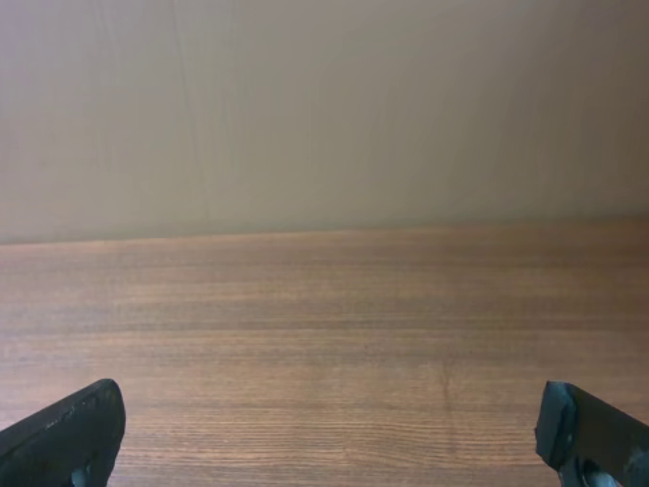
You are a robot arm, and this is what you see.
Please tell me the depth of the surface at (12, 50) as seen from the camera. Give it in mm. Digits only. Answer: 569
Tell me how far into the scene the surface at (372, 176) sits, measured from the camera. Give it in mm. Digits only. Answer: 611
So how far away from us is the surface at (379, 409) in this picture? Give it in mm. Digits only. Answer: 328
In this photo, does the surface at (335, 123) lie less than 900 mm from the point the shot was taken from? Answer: Yes.
